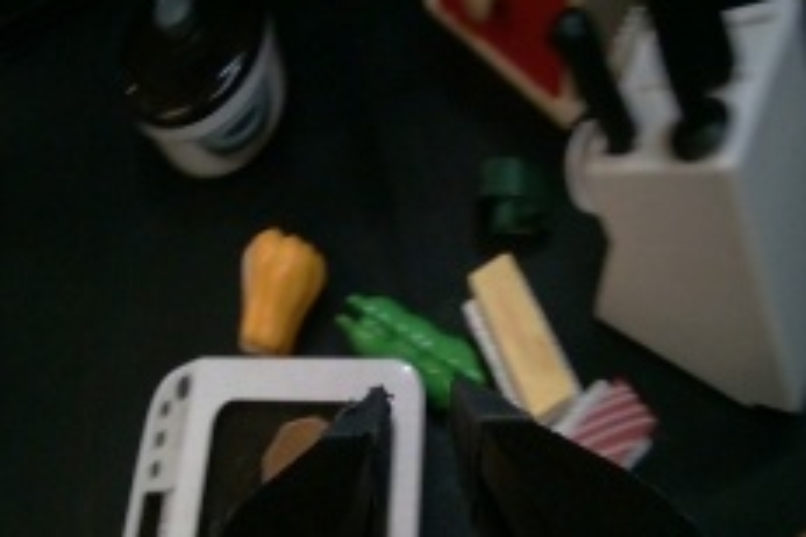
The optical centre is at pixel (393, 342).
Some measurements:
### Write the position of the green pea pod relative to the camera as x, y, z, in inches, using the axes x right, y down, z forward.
-0.4, -0.3, 13.2

